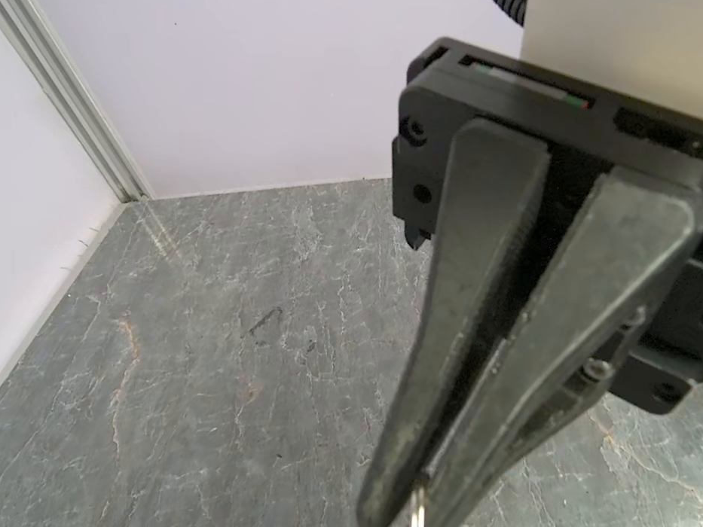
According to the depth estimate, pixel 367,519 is 86 mm from the camera.
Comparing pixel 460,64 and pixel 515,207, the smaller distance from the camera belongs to pixel 515,207.
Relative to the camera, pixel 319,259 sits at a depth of 595 mm.
